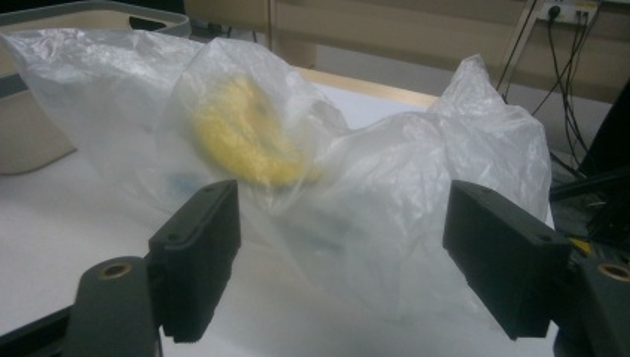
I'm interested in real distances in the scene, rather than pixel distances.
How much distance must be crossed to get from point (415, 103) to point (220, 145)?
400 mm

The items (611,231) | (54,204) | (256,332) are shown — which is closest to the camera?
(256,332)

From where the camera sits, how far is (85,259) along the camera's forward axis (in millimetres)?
229

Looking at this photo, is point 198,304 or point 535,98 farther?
point 535,98

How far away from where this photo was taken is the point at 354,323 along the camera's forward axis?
0.664 feet

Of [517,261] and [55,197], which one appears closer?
[517,261]

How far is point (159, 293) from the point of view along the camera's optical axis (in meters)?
0.066

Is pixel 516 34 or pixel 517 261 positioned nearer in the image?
pixel 517 261

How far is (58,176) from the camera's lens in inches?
11.71

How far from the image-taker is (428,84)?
230.3cm

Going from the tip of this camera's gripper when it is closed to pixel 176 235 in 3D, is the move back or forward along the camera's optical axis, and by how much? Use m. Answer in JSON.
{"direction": "back", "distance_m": 0.043}

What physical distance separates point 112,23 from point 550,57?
1575 mm

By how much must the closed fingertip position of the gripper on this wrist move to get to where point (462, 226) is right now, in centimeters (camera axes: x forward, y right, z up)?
(-2.0, 3.4, -0.7)

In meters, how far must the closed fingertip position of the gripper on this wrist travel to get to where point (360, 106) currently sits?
0.349

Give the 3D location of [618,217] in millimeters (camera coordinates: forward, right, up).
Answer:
(1106, 1048, -135)

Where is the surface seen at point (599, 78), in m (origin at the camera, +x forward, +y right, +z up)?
(1.303, 1.157, 0.409)

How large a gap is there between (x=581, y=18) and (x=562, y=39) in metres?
0.083

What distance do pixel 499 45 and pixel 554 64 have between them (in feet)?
0.757

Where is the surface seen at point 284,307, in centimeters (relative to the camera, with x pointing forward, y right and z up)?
(20.9, -1.9, -8.3)

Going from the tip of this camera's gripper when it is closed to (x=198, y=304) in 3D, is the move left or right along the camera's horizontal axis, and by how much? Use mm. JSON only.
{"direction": "left", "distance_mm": 34}

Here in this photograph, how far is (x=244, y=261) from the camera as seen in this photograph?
9.22 inches

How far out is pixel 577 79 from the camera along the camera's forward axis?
133.4 cm

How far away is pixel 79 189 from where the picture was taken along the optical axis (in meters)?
0.285

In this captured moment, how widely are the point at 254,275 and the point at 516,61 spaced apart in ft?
5.319

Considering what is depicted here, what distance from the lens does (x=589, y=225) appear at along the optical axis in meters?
1.203

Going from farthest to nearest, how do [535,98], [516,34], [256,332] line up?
[535,98] → [516,34] → [256,332]

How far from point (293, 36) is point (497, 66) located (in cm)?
105.6
